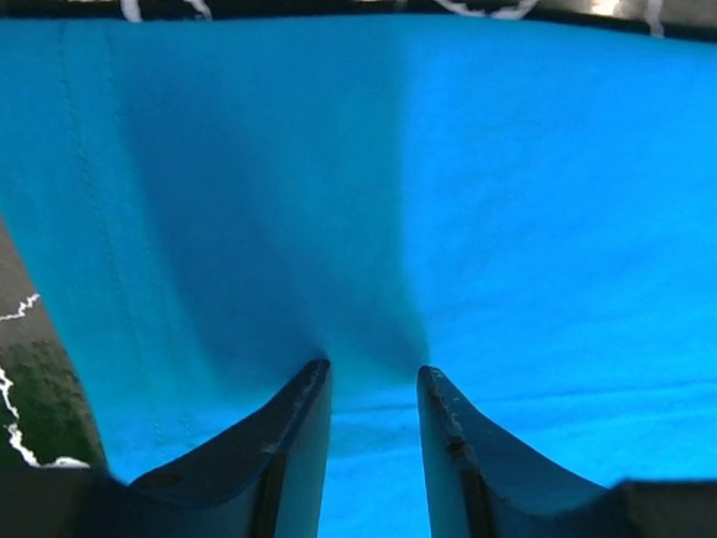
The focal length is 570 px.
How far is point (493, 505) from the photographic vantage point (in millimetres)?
56

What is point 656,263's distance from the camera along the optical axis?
0.152 metres

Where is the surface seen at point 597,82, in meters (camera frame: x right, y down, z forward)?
(0.050, -0.039, 0.120)

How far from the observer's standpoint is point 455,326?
15.2 centimetres

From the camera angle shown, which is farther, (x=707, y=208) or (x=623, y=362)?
(x=623, y=362)

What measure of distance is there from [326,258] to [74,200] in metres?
0.053

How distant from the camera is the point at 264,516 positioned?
6.9 cm

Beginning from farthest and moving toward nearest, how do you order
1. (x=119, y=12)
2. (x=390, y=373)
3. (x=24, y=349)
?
(x=390, y=373), (x=24, y=349), (x=119, y=12)

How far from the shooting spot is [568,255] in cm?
14.5

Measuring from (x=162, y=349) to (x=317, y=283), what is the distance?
4.1 cm

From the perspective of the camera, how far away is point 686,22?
0.390 feet

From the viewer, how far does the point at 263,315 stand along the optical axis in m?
0.139

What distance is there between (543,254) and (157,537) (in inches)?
4.72

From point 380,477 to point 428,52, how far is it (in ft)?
0.434

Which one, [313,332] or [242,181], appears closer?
[242,181]

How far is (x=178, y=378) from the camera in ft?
0.474

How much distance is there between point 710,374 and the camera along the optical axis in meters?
0.186

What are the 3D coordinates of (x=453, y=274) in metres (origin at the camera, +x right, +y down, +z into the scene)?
(0.024, 0.002, 0.142)

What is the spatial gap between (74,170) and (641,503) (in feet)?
0.366

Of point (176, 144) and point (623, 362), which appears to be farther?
point (623, 362)

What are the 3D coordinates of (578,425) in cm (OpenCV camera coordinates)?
(7.5, 5.3, 18.8)

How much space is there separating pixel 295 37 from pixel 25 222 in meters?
0.064

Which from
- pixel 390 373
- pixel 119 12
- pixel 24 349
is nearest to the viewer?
pixel 119 12
